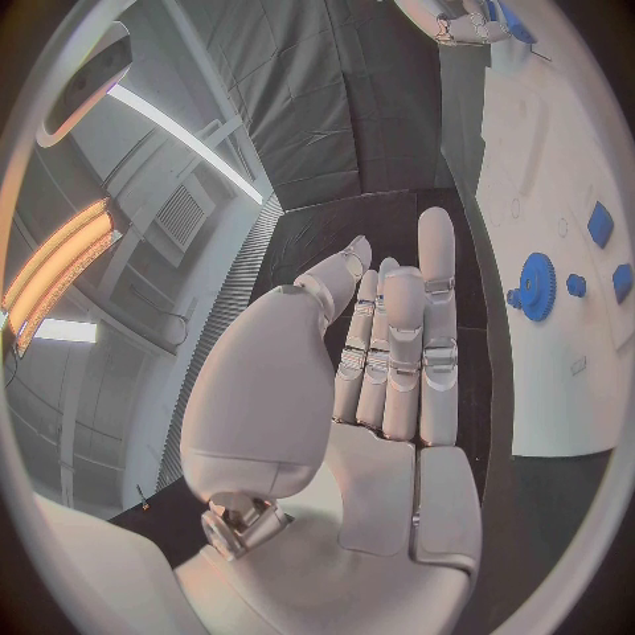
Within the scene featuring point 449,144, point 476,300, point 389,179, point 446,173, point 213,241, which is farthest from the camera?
point 213,241

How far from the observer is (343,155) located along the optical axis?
3.416 feet

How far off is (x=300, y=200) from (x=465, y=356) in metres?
1.476

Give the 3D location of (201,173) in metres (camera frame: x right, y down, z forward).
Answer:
(-1.513, -1.465, 1.695)

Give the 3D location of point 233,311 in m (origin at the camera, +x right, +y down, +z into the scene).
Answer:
(-0.641, -0.040, 1.219)

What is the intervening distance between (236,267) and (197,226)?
0.869 metres

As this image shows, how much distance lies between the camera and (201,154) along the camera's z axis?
3.524ft

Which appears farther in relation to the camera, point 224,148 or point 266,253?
point 224,148

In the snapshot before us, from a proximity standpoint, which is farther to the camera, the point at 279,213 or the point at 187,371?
the point at 279,213

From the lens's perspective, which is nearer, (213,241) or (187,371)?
(187,371)

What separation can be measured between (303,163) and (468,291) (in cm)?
128.4

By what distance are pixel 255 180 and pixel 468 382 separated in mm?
3290

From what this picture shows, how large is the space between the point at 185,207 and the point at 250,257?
1.074m

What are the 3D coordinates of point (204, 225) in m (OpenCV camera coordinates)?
(-1.429, -0.910, 1.813)

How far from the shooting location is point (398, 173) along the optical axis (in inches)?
39.38

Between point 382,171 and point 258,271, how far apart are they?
3.524 ft

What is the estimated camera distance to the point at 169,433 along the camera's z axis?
950mm

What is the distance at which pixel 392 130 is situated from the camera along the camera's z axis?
81.3cm

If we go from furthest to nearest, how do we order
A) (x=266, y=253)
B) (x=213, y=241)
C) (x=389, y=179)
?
(x=213, y=241) > (x=266, y=253) > (x=389, y=179)

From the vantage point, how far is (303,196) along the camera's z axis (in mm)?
1393

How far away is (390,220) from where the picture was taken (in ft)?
3.266

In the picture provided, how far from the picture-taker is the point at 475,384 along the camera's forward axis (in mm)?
512

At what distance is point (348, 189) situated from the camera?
1224 millimetres
